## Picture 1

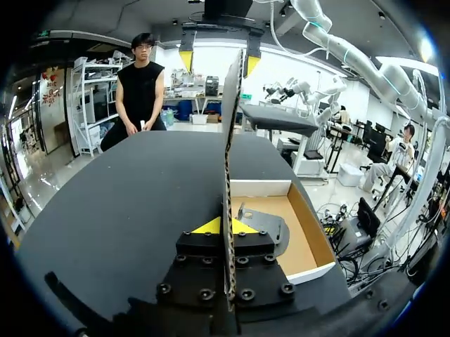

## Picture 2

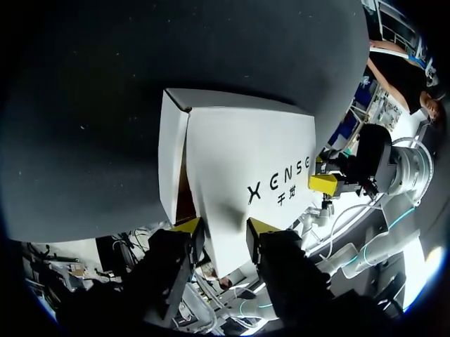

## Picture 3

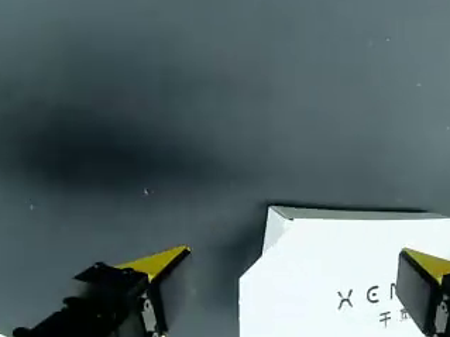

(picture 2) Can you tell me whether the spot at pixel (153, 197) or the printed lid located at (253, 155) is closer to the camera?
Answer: Looks like the printed lid located at (253, 155).
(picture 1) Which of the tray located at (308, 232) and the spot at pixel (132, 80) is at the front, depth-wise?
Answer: the tray located at (308, 232)
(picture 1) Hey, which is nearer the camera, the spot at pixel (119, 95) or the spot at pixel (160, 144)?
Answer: The spot at pixel (160, 144), I think.
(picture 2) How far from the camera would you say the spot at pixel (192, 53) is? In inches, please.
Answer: That's 3.4 inches.
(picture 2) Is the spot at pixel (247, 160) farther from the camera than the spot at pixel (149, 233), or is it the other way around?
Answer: The spot at pixel (149, 233), it's more distant.
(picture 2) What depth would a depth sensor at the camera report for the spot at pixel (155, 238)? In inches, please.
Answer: The spot at pixel (155, 238) sits about 2.9 inches away.
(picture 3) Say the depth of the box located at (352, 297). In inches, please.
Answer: 8.1 inches.
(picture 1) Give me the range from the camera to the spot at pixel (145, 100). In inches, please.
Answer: Approximately 42.0 inches.
